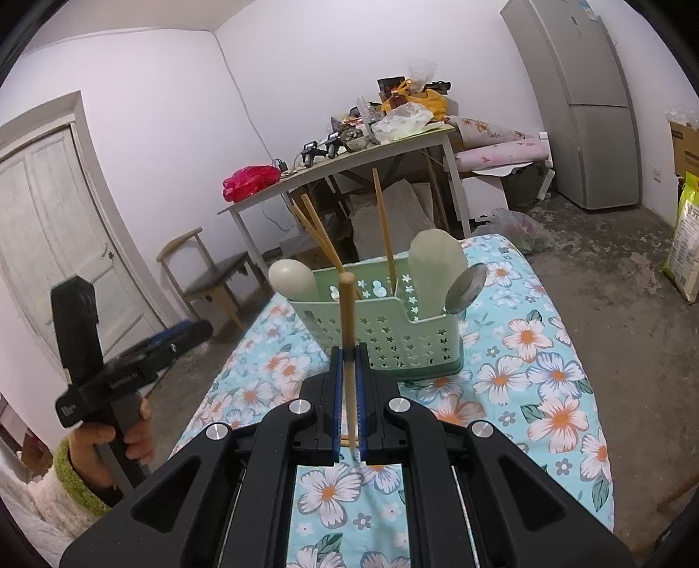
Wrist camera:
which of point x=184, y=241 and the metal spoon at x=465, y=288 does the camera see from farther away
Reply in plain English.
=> Between point x=184, y=241 and the metal spoon at x=465, y=288, the object deeper in the scene is point x=184, y=241.
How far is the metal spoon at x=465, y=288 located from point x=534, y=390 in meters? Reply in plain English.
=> Point x=534, y=390 lies at a distance from the metal spoon at x=465, y=288 of about 0.15 m.
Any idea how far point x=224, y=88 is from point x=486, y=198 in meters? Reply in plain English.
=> The Euclidean distance from point x=224, y=88 to point x=486, y=198 measures 2.51 m.
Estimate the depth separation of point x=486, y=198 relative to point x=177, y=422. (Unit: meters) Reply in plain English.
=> Compared with point x=177, y=422, point x=486, y=198 is farther from the lens by 0.47 m.
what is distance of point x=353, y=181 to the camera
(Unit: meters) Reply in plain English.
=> From the viewpoint of this photo, point x=353, y=181 is 2.03 m away.
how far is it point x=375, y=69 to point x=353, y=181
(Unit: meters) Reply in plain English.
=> The distance separating point x=375, y=69 and point x=353, y=181 is roughly 1.02 m.
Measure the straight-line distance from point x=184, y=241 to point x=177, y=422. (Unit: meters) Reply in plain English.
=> As the crow flies, point x=184, y=241 to point x=177, y=422 is 1.13 m.
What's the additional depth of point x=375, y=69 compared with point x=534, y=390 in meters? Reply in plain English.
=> Taking point x=534, y=390 as the reference, point x=375, y=69 is farther away by 1.41 m.
